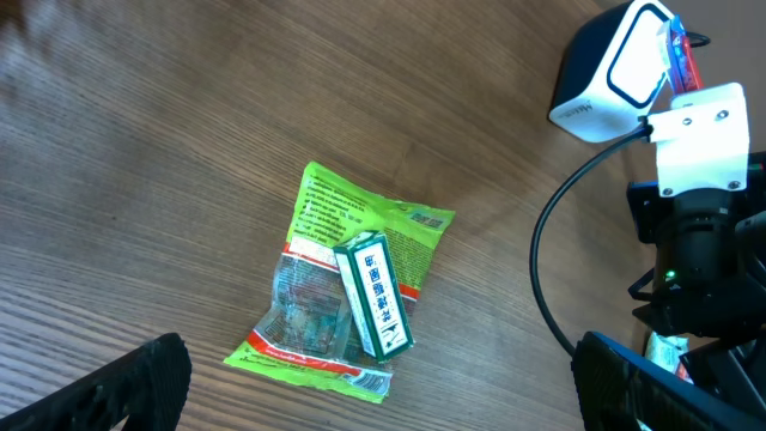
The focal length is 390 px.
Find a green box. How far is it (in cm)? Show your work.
Pixel: (363, 256)
Opposite edges: (357, 236), (393, 355)
Size in the image = sqrt((393 - 357)^2 + (355 - 236)^2) = 124 px
Actual size ≈ 9.6 cm
Distance = focal length * actual size / size in the image = 390 * 9.6 / 124 = 30.2 cm
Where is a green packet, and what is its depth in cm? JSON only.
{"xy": [302, 347], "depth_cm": 28.2}
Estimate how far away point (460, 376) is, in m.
0.380
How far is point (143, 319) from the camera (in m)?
0.267
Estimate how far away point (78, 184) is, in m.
0.252
